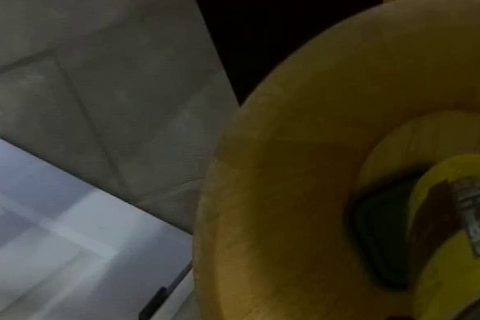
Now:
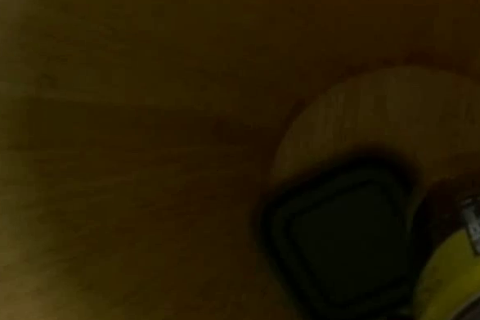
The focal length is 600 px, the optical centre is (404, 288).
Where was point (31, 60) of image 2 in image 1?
[279, 120]
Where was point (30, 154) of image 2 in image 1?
[259, 170]
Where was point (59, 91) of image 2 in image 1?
[282, 135]
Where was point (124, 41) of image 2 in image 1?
[317, 107]
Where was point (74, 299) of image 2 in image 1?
[258, 259]
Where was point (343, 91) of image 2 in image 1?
[411, 125]
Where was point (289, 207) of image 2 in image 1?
[369, 203]
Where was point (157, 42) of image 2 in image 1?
[330, 105]
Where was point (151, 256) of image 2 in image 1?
[293, 234]
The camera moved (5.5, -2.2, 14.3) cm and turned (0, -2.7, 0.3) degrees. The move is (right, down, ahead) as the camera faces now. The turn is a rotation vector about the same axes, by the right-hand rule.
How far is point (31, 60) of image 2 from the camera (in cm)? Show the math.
Same point in image 1: (279, 120)
Lens distortion: small
With the camera's turn undone = (279, 120) rotated by (0, 2.7, -0.3) degrees = (307, 122)
Disparity in x = 307 - 31 = 276 px
Pixels from centre = 307 - 404 = -97 px
Depth = (focal length × move right - pixels from centre × move ahead) / disparity = (600 × 5.5 - (-97) × 14.3) / 276 = (3300 - (-1387.1)) / 276 = 4687.1 / 276 = 17.0 cm
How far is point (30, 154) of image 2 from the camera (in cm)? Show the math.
Same point in image 1: (259, 170)
Lens distortion: small
With the camera's turn undone = (259, 170) rotated by (0, 2.7, -0.3) degrees = (288, 172)
Disparity in x = 288 - 30 = 258 px
Pixels from centre = 288 - 404 = -116 px
Depth = (focal length × move right - pixels from centre × move ahead) / disparity = (600 × 5.5 - (-116) × 14.3) / 258 = (3300 - (-1658.8)) / 258 = 4958.8 / 258 = 19.2 cm
